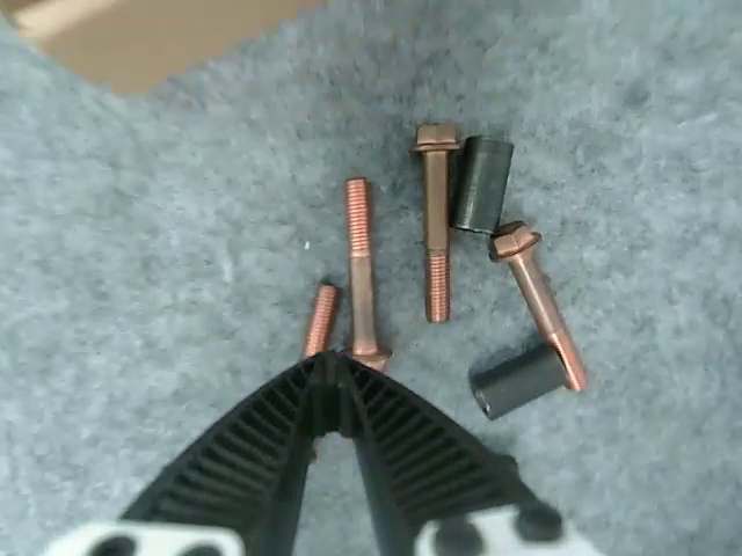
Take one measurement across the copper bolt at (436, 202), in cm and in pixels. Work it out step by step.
True size: about 7.4 cm
Endpoints: (436, 125), (436, 322)
Apparent size = 322 - 125 = 197 px
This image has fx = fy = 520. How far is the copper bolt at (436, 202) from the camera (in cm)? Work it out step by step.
Distance = focal length * true size / apparent size = 520 * 7.4 / 197 = 19.5 cm
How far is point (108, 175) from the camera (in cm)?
19.2
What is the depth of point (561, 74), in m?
0.205
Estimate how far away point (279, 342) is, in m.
0.206
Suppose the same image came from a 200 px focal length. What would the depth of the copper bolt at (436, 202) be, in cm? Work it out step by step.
Distance = focal length * true size / apparent size = 200 * 7.4 / 197 = 7.5 cm
